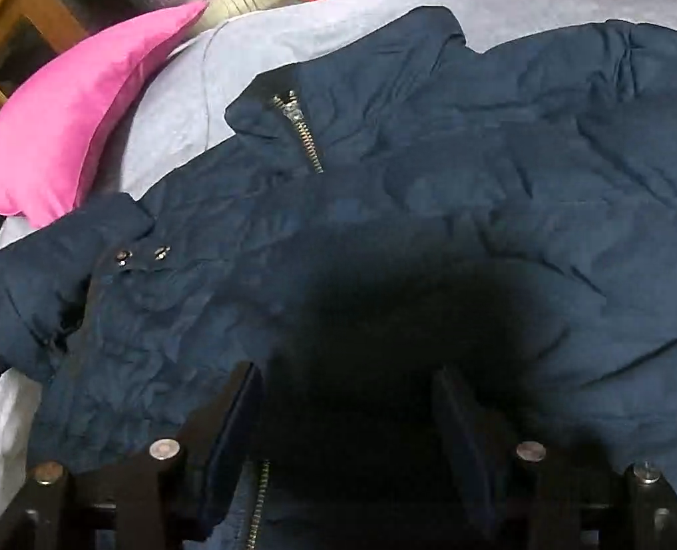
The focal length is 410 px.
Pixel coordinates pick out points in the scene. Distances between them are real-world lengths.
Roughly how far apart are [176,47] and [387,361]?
0.585m

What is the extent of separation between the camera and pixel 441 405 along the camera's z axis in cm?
10.6

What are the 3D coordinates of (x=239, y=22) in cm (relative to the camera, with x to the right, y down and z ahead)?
(-14.4, -36.3, 50.0)

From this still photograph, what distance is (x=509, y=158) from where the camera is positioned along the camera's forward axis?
0.509 ft

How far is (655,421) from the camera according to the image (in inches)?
3.70

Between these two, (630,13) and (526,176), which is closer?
(526,176)

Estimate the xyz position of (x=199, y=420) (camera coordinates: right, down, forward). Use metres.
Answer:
(-0.032, 0.034, 0.088)

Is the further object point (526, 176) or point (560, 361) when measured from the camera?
point (526, 176)

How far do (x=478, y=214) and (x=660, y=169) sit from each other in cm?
7.9

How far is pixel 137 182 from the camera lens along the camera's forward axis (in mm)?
466

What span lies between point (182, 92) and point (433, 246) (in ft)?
1.477

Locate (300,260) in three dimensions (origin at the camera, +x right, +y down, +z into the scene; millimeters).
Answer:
(-17, -6, 181)

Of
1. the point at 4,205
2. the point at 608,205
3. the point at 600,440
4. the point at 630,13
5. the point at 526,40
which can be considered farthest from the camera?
the point at 4,205

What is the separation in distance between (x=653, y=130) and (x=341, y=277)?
146mm

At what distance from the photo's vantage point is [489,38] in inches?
10.78

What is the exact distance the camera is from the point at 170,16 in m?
0.470

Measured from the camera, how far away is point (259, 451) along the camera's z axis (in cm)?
15.7

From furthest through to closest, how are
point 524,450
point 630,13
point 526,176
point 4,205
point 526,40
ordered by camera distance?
point 4,205 > point 630,13 > point 526,40 > point 526,176 > point 524,450

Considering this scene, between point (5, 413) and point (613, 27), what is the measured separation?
63.1 centimetres

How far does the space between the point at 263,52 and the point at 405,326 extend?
43.9cm

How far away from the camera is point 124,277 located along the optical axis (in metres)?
0.257

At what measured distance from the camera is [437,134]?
7.79 inches

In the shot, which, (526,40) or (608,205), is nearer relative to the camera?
(608,205)
